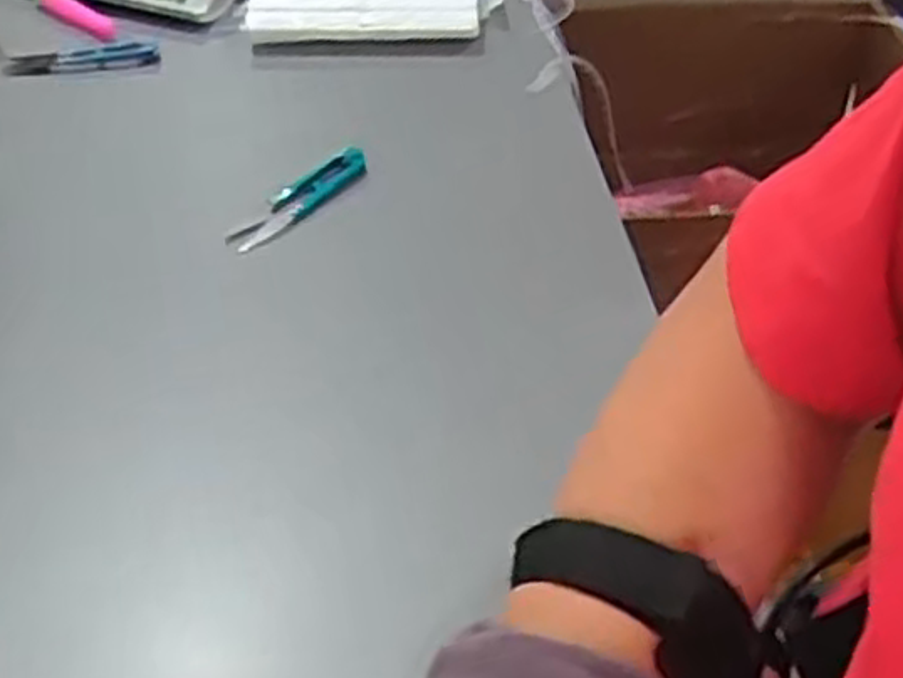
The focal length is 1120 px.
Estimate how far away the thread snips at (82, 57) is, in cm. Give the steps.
Endpoints: (4, 65), (160, 52)
Real span ≈ 11.0 cm
Apparent span = √((160 - 4)² + (65 - 52)²) = 157 px
Depth = focal length · real span / apparent span = 1120 · 11.0 / 157 = 78.5 cm
